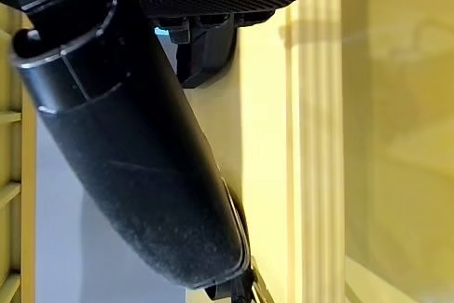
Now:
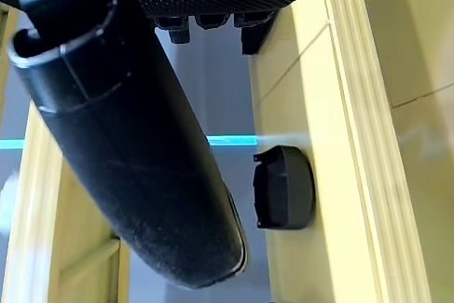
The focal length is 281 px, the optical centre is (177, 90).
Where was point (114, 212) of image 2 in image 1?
on the gripper
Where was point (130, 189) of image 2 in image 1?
on the gripper
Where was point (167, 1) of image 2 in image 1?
on the gripper
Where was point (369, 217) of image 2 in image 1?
[292, 38]
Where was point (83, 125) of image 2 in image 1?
on the gripper
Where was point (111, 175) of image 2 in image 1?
on the gripper
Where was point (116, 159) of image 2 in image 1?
on the gripper
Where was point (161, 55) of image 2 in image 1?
on the gripper
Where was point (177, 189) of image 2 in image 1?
on the gripper
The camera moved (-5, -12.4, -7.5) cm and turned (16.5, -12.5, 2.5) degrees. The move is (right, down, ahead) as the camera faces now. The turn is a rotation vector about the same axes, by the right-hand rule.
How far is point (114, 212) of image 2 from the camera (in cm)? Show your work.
Match in image 1: it moves with the camera, so can't triangulate
Depth by eye: about 7.1 cm
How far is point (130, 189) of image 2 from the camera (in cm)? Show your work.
Match in image 1: it moves with the camera, so can't triangulate
Depth by eye: about 6.7 cm
